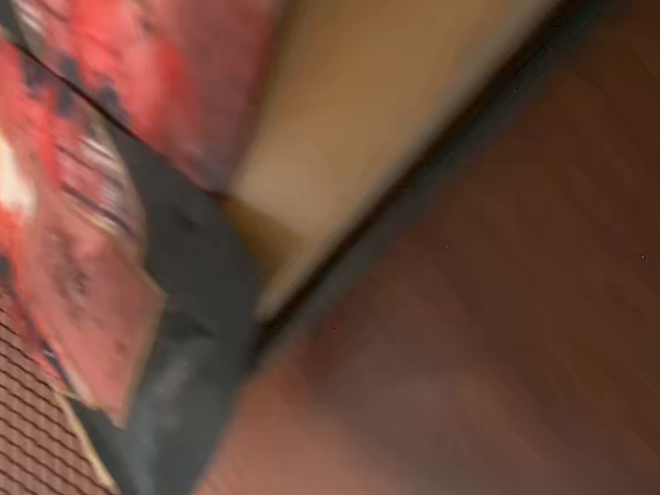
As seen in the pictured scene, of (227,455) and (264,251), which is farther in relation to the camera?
(227,455)

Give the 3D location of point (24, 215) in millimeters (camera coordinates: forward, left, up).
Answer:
(133, 70, 7)

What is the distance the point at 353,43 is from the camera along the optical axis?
7.9 centimetres

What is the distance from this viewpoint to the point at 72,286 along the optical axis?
0.125 m

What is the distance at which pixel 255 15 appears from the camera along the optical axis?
79mm

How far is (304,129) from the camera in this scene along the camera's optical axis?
3.40 inches

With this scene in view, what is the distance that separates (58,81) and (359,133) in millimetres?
58

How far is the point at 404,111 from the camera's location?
3.20 inches

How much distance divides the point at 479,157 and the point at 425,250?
0.014 m

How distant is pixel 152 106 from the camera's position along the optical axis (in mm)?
95

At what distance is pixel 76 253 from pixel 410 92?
0.075 m

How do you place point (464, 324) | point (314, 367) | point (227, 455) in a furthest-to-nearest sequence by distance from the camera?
point (227, 455)
point (314, 367)
point (464, 324)

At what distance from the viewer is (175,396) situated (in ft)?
0.373

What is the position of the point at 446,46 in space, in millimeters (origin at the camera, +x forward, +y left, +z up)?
(76, -11, 20)

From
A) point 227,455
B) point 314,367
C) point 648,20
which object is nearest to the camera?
point 648,20

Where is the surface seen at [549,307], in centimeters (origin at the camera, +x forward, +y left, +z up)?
(8.8, -2.4, -0.7)

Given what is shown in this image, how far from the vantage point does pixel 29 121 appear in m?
0.118

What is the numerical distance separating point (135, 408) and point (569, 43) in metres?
0.090

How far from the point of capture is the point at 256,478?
13.6 cm

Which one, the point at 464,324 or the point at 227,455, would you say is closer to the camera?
the point at 464,324

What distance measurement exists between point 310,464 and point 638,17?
0.275ft
